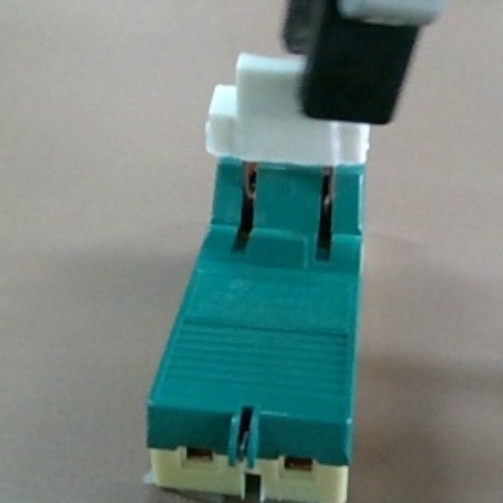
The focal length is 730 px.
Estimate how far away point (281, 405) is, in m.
0.152
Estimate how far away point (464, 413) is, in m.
0.190
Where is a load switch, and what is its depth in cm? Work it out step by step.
Position in the image: (264, 353)
Edge pixels: (243, 498), (287, 57)
Apparent size = √((287 - 243)² + (498 - 57)²) = 443 px
True size ≈ 10.6 cm
Depth = focal length · true size / apparent size = 730 · 10.6 / 443 = 17.5 cm
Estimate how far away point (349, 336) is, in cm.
16.9
